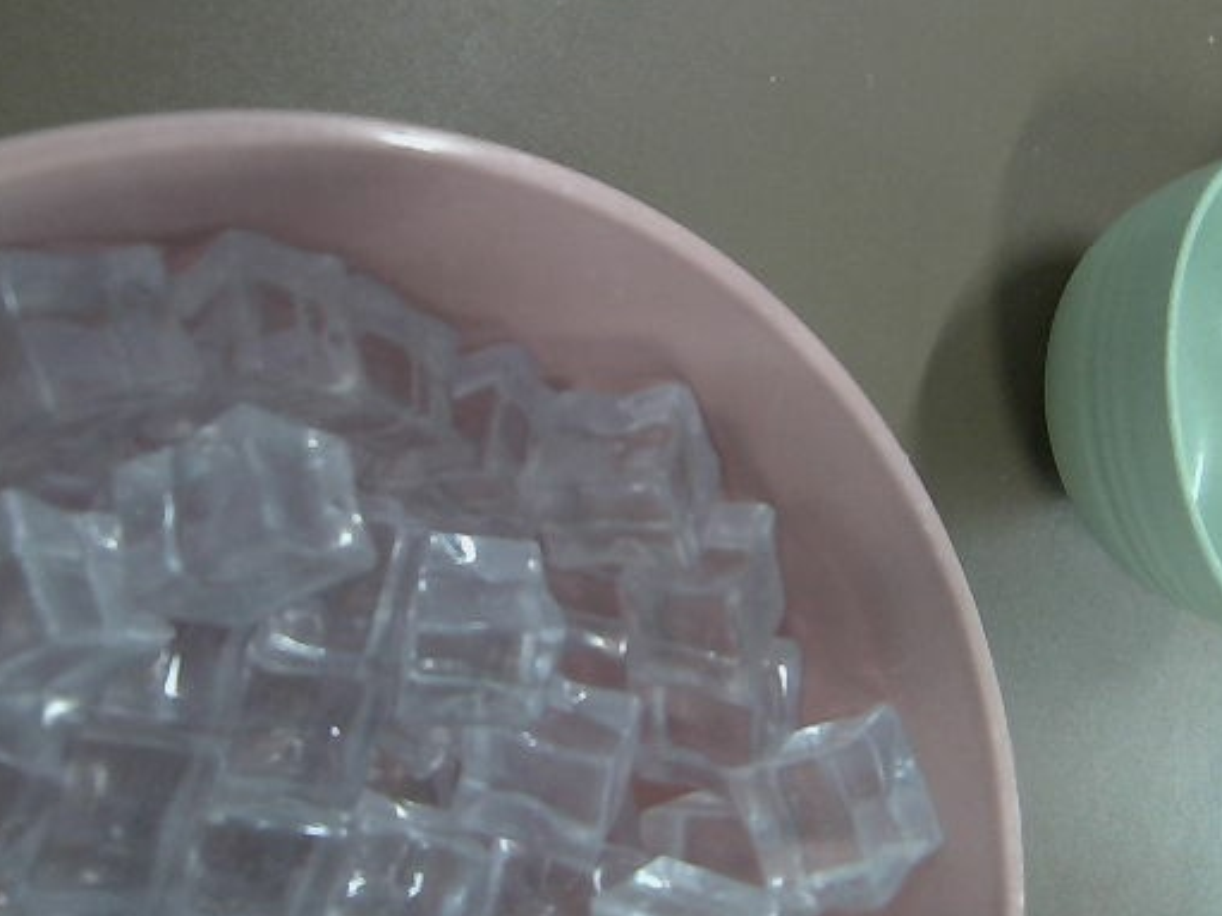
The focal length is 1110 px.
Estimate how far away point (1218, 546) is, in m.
0.33
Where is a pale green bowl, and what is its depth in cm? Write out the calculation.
Position in the image: (1139, 343)
Endpoints: (1184, 178), (1184, 606)
Apparent size = 606 - 178 = 428 px
Real size ≈ 11.0 cm
Distance from the camera = focal length * real size / apparent size = 1110 * 11.0 / 428 = 28.5 cm
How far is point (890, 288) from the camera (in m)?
0.30
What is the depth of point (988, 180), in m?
0.32
